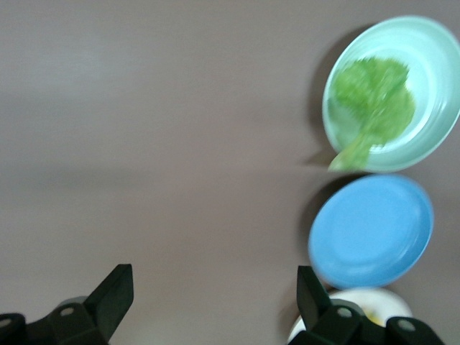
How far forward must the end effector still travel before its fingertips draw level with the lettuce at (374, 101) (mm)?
approximately 228 millimeters
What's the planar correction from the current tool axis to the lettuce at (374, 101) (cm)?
right: 20.5 centimeters and up: 14.4 centimeters
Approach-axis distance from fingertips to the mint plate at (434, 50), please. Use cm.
approximately 22.2 centimeters
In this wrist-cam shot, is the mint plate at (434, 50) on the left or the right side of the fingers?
right
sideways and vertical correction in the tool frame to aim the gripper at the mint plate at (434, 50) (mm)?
right: 278 millimeters and up: 209 millimeters
